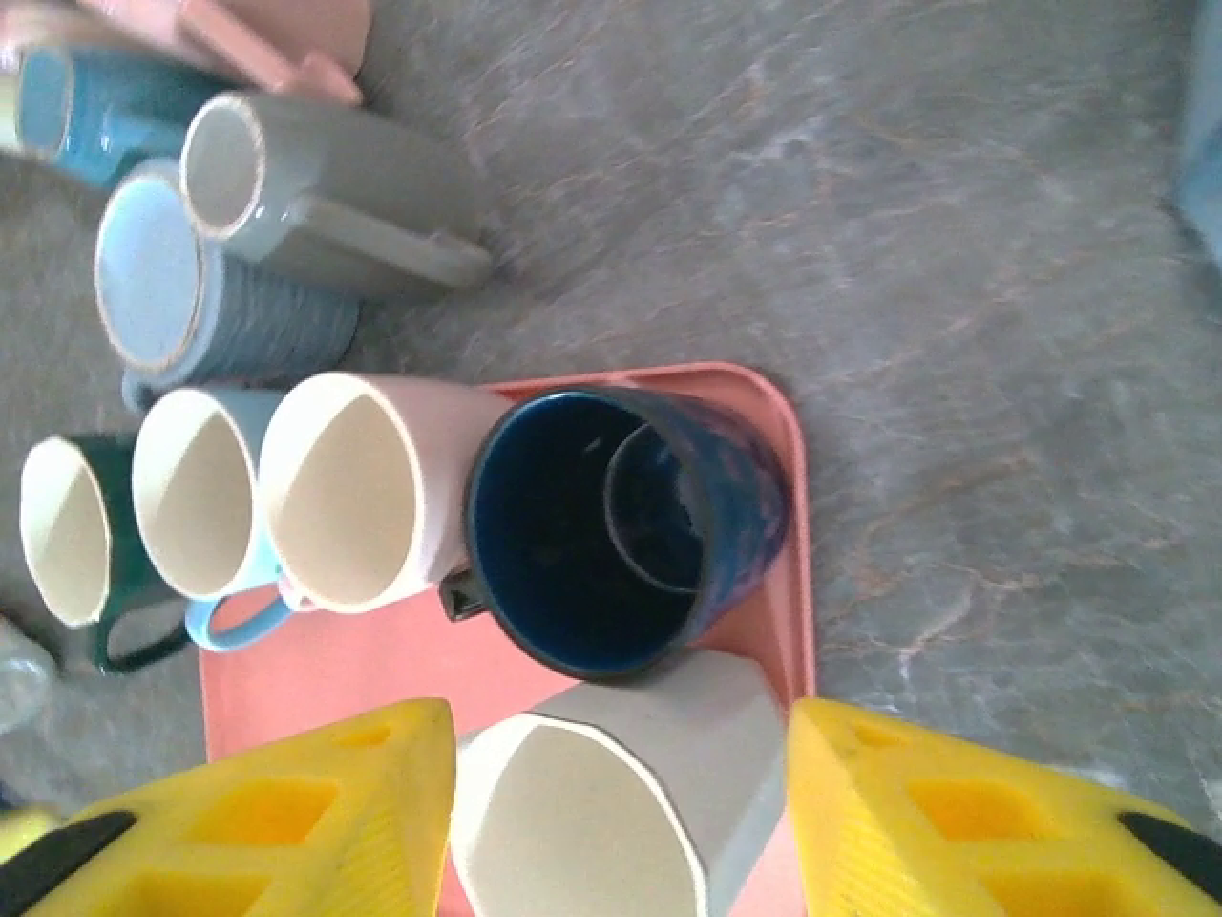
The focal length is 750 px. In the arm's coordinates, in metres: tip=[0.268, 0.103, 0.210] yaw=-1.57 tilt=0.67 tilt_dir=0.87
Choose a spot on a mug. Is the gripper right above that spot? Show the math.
Mug: pixel (631, 803)
Spot straight below the gripper: (911, 533)
Offset right in the picture ≈ -0.062 m
Offset up in the picture ≈ -0.074 m
Picture right, in the arm's axes = (cos(yaw), sin(yaw)) = (cos(-1.57), sin(-1.57)) = (0.001, -1.000)
Picture up, in the arm's axes = (-sin(yaw), cos(yaw)) = (1.000, 0.001)
Move = offset right * picture right + offset up * picture up = -0.062 * (0.001, -1.000) + (-0.074) * (1.000, 0.001) = (-0.074, 0.062) m
Goal = tip + move = (0.268, 0.103) + (-0.074, 0.062) = (0.194, 0.165) m
Distance to move = sqrt((-0.074)^2 + 0.062^2) = 0.097 m
Lined up (within 0.02 m)? 0.097 >= 0.02, so no
